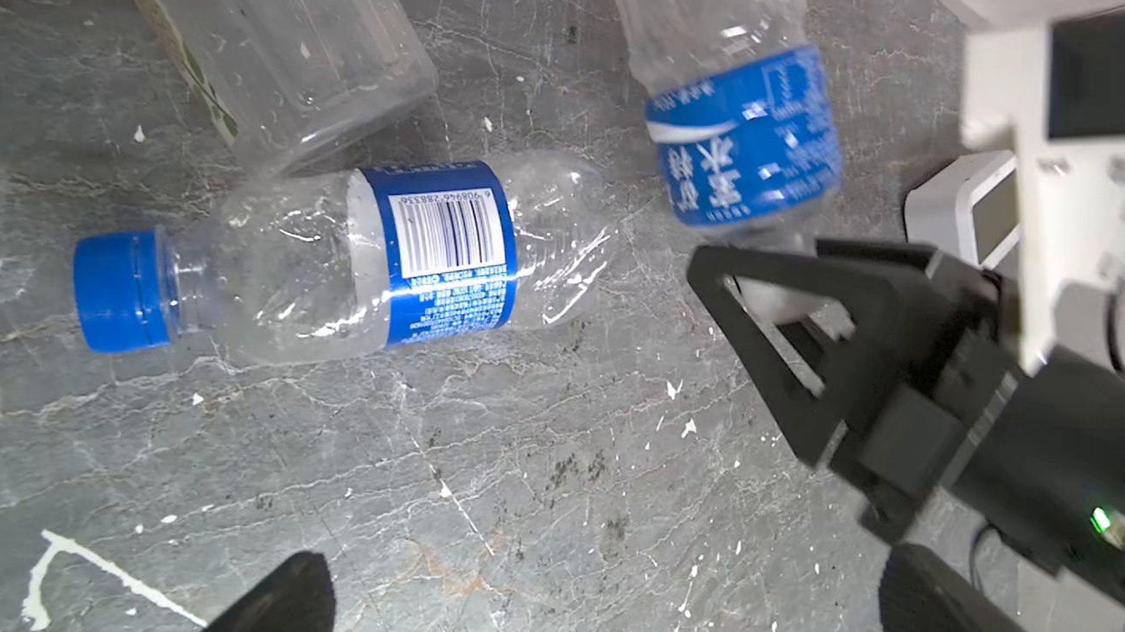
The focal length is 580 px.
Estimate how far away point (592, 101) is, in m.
0.287
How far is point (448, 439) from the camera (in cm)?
23.5
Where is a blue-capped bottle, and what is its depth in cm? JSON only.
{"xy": [344, 265], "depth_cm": 16.7}
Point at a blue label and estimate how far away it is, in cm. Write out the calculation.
Location: (448, 225)
Endpoints: (387, 256), (513, 237)
Size in pixels = √((513 - 387)² + (256 - 237)²) = 127 px
Real size ≈ 4.0 cm
Distance from the camera = focal length × real size / size in pixels = 580 × 4.0 / 127 = 18.3 cm
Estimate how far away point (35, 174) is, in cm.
16.5
